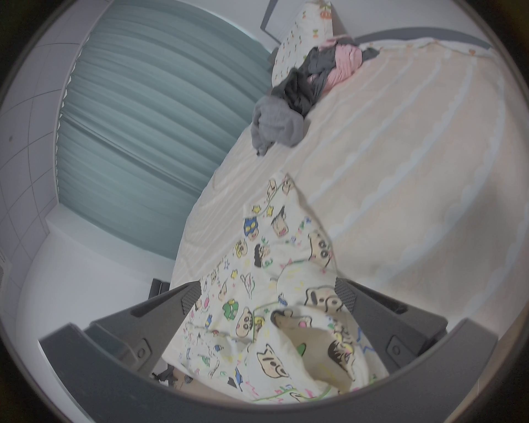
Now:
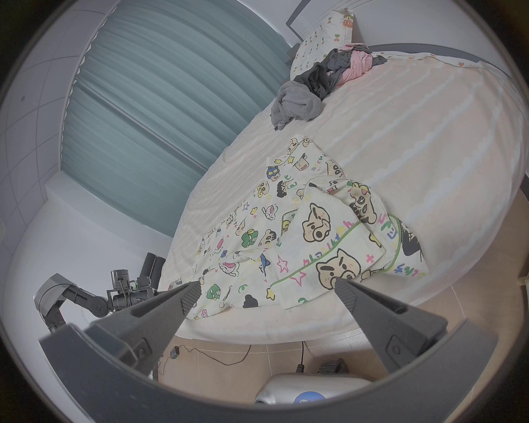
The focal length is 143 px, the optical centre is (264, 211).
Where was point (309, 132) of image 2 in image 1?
[292, 167]
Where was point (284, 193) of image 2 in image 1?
[262, 264]
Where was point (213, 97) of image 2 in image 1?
[197, 118]
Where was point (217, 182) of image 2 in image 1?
[206, 215]
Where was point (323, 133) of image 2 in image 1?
[308, 172]
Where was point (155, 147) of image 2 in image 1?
[146, 175]
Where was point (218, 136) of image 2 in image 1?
[207, 156]
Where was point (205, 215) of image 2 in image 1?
[196, 255]
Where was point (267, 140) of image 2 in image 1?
[250, 169]
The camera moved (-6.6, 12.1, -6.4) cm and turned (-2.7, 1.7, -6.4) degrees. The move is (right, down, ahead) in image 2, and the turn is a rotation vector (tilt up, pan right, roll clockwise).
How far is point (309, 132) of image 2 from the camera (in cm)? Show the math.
Same point in image 1: (292, 167)
Lens distortion: too large to triangulate
Depth ≈ 36.9 cm
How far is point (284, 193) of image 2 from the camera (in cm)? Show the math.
Same point in image 1: (262, 264)
Lens distortion: small
With the camera's turn undone = (262, 264) rotated by (2.7, -1.7, 6.4) degrees = (252, 256)
Parallax in y = 256 - 193 = 63 px
Pixels from centre = 256 - 211 = 45 px
Depth = (focal length × move down - pixels from centre × move ahead) / parallax = (143 × 12.1 - 45 × (-6.4)) / 63 = (1730.3 - (-288)) / 63 = 2018.3 / 63 = 32.0 cm
